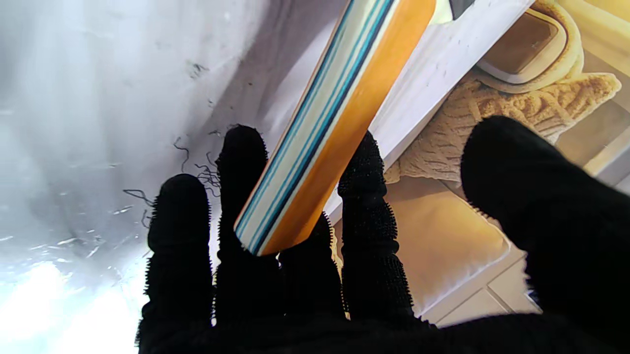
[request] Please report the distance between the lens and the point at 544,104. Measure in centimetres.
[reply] Roughly 37.5 cm from the viewpoint.
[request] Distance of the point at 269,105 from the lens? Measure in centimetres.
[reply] It's about 12.7 cm away.
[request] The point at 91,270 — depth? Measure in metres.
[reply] Depth: 0.122 m.
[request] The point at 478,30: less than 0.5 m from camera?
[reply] Yep.
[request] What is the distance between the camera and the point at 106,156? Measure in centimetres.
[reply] Maybe 8.9 cm.
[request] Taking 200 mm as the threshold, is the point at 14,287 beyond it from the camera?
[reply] Nope.
